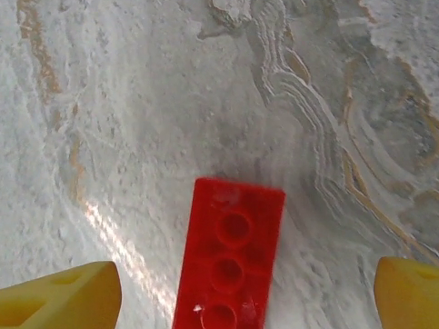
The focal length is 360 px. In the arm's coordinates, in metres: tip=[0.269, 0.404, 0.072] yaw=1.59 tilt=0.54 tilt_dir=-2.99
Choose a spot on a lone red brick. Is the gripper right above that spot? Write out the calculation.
Lone red brick: at (227, 270)
Going straight down, the gripper lands at: (254, 253)
Gap right in the image ≈ -0.009 m
Gap up in the image ≈ -0.006 m
Image right, in the arm's axes = (cos(yaw), sin(yaw)) = (cos(1.59), sin(1.59)) = (-0.019, 1.000)
Image up, in the arm's axes = (-sin(yaw), cos(yaw)) = (-1.000, -0.019)
Move = gap right × image right + gap up × image up = -0.009 × (-0.019, 1.000) + (-0.006) × (-1.000, -0.019) = (0.006, -0.009) m
Target = tip + move = (0.269, 0.404) + (0.006, -0.009) = (0.275, 0.395) m
Length of the move = √(0.006² + (-0.009)²) = 0.011 m
Lined up (within 0.02 m)? 0.011 < 0.02, so yes
